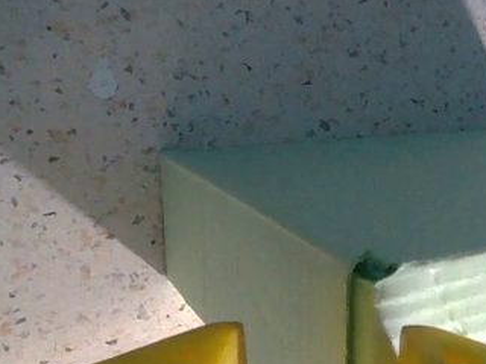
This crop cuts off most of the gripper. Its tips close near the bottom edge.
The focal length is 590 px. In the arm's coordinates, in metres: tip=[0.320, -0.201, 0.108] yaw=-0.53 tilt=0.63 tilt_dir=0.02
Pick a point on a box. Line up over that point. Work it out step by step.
Box: pixel (465, 194)
Spot straight below the gripper: (297, 337)
Offset right in the image: about 0.050 m
Offset up in the image: about 0.015 m
Image right, in the arm's axes = (cos(yaw), sin(yaw)) = (cos(-0.53), sin(-0.53)) = (0.863, -0.506)
Image up, in the arm's axes = (-sin(yaw), cos(yaw)) = (0.506, 0.863)
Move = offset right * image right + offset up * image up = 0.050 * (0.863, -0.506) + 0.015 * (0.506, 0.863) = (0.051, -0.012) m
Goal = tip + move = (0.320, -0.201) + (0.051, -0.012) = (0.371, -0.213) m
Length of the move = sqrt(0.051^2 + (-0.012)^2) = 0.052 m
Already lined up (within 0.02 m)? 0.052 >= 0.02, so no
